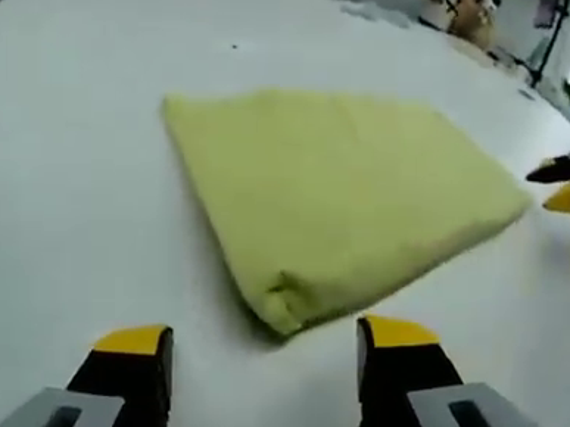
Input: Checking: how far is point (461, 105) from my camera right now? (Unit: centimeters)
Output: About 47.5 centimeters
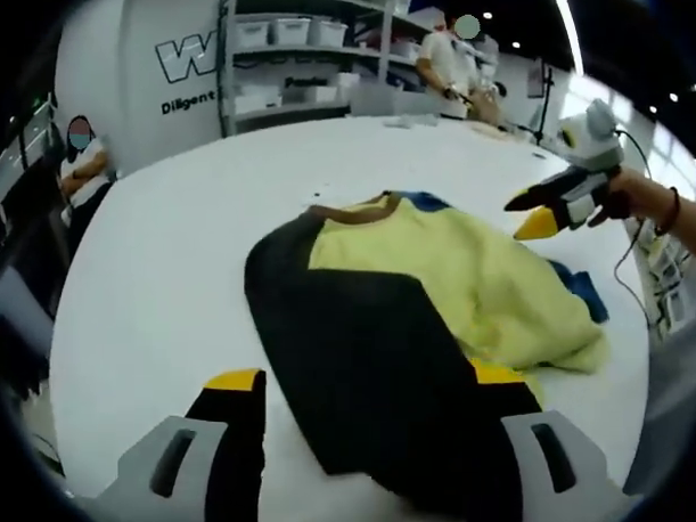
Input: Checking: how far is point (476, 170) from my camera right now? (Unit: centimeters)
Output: About 51.4 centimeters
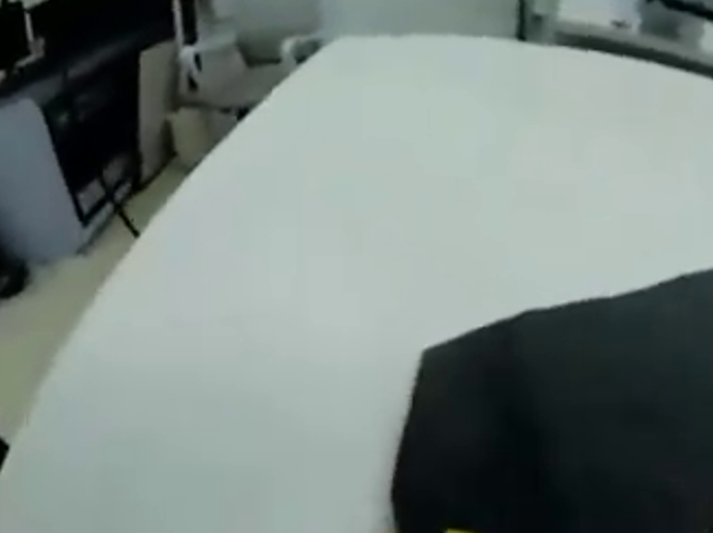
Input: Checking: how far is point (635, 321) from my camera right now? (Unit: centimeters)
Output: About 18.4 centimeters
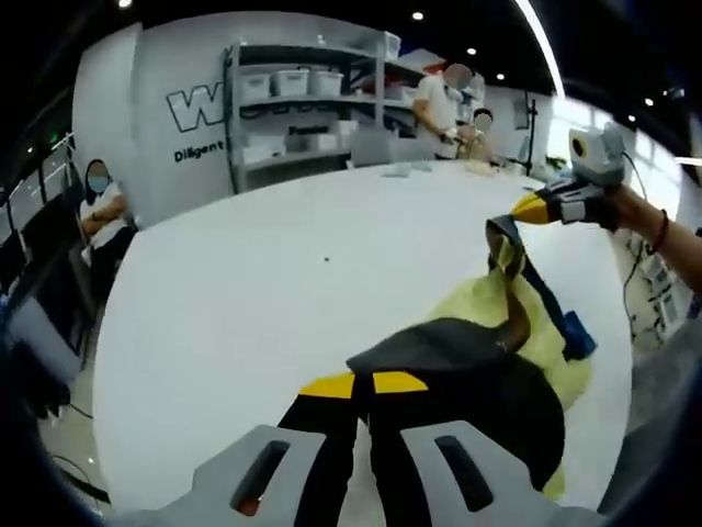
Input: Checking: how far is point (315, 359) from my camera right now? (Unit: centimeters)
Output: About 24.3 centimeters
